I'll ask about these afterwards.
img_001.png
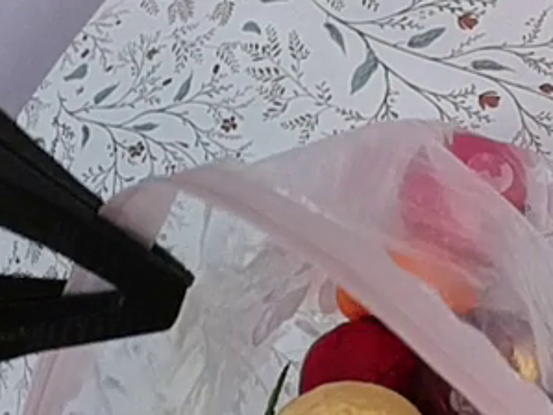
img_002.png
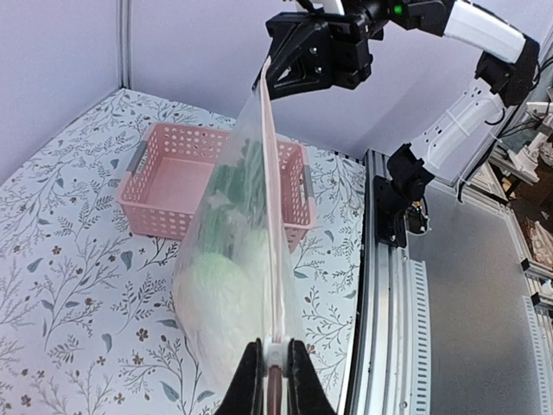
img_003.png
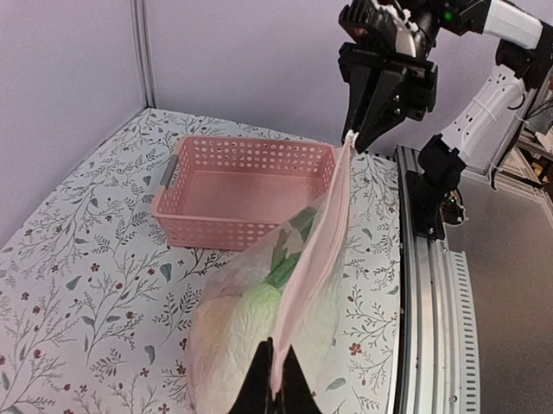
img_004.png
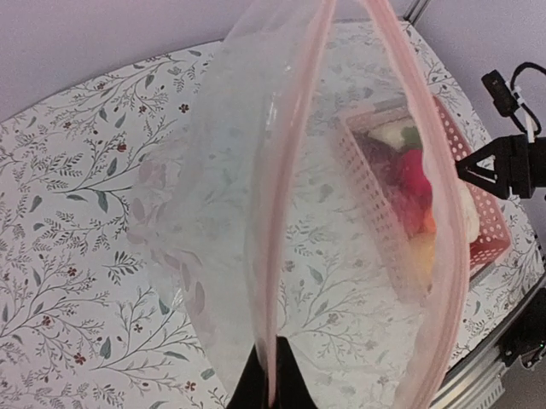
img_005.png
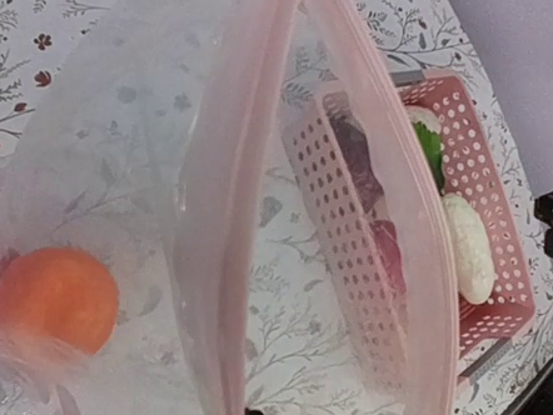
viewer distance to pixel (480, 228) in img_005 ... 43 centimetres.
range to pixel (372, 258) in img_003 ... 47 centimetres.
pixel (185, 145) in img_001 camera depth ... 51 centimetres.
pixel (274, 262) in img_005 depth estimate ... 37 centimetres.
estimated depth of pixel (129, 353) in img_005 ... 30 centimetres.
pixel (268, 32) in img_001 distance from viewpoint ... 53 centimetres.
